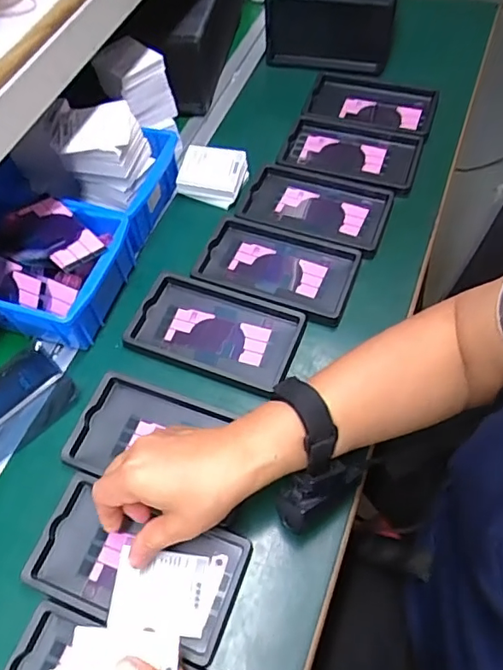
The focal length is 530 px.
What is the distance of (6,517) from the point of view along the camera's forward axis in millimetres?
437

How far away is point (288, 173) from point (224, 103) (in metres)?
0.220

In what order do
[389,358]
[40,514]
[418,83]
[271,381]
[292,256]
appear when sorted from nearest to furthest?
[389,358] < [40,514] < [271,381] < [292,256] < [418,83]

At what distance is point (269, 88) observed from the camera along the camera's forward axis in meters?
0.779

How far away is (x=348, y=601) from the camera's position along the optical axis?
0.506 meters

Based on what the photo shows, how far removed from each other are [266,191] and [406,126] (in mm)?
197

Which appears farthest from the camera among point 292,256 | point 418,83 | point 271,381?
point 418,83

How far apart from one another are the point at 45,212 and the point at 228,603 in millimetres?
403

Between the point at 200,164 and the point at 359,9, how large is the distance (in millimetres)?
308

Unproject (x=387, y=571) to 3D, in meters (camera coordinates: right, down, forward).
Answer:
(0.129, 0.224, 0.502)

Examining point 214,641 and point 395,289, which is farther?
point 395,289

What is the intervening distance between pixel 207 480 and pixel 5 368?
0.904 feet

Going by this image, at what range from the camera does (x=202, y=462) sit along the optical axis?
0.365 meters

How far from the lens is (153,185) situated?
1.965 ft

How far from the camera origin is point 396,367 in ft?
1.283

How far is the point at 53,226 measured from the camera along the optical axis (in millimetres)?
528

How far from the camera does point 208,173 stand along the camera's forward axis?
0.611m

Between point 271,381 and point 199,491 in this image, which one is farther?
point 271,381

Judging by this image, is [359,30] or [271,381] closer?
[271,381]

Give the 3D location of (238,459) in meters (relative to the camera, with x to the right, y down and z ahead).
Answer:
(-0.009, 0.086, 0.365)

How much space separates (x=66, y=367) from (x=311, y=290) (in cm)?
25.7

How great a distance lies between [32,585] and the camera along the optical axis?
402 millimetres

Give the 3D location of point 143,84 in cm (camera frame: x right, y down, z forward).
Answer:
(-11.9, -27.5, 58.8)
